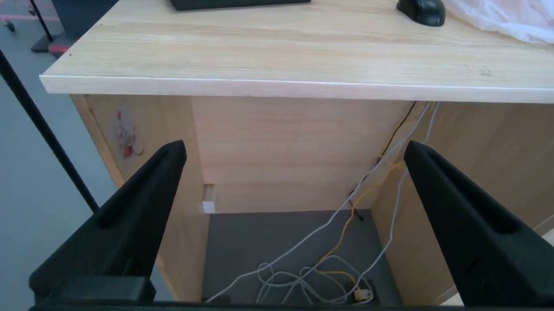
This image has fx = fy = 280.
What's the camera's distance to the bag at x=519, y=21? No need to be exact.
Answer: About 40 centimetres.
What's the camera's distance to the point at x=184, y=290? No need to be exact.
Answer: About 76 centimetres.
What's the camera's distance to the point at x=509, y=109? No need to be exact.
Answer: About 63 centimetres.
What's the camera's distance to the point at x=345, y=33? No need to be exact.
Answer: About 38 centimetres.
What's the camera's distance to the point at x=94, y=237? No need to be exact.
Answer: About 8 centimetres.
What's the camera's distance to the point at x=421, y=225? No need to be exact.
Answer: About 94 centimetres.
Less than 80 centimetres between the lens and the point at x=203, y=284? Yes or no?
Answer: No.
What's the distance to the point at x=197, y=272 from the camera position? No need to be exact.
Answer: About 94 centimetres.
